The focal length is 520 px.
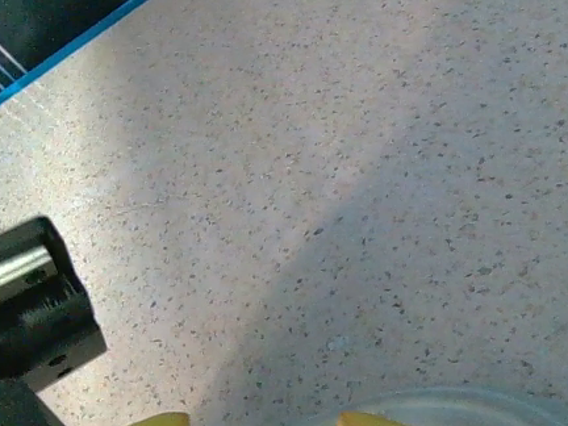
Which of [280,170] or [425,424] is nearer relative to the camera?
[425,424]

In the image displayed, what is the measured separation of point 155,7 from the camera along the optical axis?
1.747 ft

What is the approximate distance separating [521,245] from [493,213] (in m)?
0.021

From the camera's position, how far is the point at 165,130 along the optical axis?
0.394 meters

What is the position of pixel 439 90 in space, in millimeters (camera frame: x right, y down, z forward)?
(86, -68, 296)

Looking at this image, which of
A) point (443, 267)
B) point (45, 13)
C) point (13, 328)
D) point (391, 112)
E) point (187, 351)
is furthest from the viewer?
point (45, 13)

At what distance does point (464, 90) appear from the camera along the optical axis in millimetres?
288

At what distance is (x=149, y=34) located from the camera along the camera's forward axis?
0.503 meters

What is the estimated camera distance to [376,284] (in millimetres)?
241

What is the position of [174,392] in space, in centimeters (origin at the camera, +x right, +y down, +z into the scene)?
(-5.6, 9.1, 25.4)

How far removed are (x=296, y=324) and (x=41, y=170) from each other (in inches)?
12.25

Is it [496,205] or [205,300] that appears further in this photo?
[205,300]

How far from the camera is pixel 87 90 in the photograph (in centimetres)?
49.5

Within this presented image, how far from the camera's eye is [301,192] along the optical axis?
0.295m

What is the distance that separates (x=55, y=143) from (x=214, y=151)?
19.7 centimetres

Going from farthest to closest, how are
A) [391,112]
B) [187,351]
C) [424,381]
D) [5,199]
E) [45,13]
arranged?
[45,13]
[5,199]
[391,112]
[187,351]
[424,381]

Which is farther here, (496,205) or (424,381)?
(496,205)

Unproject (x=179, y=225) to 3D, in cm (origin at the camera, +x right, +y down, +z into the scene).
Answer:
(-6.7, 0.8, 32.5)

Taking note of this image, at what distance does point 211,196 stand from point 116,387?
0.420ft

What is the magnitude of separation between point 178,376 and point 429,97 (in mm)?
204

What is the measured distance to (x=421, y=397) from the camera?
0.163 meters

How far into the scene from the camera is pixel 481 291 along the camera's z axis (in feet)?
0.719

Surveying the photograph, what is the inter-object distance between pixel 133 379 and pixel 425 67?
0.243 metres
